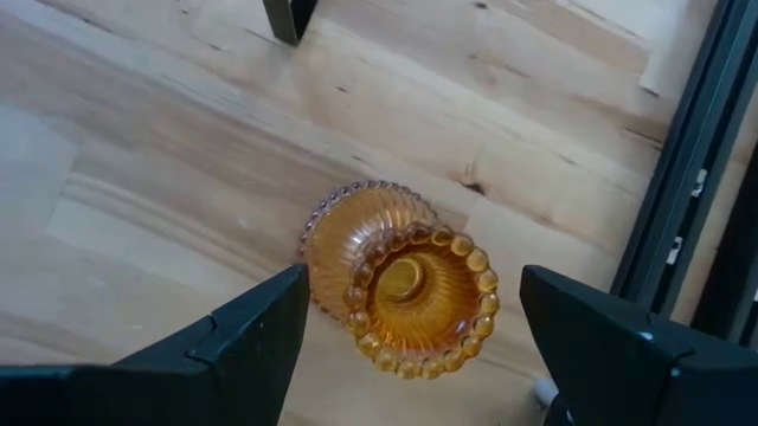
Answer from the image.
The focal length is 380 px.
[request] Would a 0.8 in advance of the TCP along its approach vector fall short of the amber candle stick holder located at (404, 278)?
[reply] No.
